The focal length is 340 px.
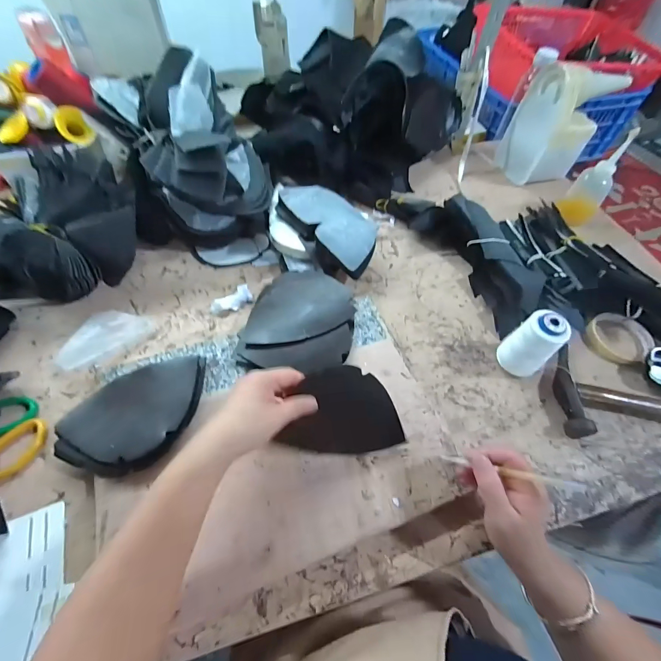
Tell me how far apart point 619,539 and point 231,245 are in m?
0.76

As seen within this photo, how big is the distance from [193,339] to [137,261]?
202 mm

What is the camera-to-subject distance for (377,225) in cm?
65.2

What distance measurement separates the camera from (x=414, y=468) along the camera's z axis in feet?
1.30

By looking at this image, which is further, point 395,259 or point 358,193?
point 358,193

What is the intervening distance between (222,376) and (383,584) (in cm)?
30.1

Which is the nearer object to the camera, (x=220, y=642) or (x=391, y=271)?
(x=220, y=642)

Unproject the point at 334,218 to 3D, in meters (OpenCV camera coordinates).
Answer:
(0.007, -0.192, 0.567)

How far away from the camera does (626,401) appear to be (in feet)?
1.44

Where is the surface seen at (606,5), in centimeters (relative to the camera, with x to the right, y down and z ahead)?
(147.2, -173.8, 173.0)

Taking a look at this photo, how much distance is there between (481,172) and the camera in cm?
74.2

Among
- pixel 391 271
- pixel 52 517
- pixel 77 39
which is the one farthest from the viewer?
pixel 77 39

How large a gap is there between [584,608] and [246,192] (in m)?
0.68

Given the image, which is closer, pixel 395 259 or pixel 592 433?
pixel 592 433

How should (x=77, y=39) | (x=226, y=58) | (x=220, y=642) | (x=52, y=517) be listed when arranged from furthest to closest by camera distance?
(x=226, y=58) → (x=77, y=39) → (x=52, y=517) → (x=220, y=642)

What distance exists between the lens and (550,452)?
0.43 m

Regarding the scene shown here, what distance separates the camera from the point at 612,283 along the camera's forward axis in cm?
53.3

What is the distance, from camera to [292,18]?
1.65 m

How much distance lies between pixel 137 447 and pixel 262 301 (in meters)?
0.25

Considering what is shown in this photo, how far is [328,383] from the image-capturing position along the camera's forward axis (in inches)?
17.22

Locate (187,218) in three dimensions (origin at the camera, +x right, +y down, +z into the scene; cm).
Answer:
(-24.3, -19.2, 56.7)

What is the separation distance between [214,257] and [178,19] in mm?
635

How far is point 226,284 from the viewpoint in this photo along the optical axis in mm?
569
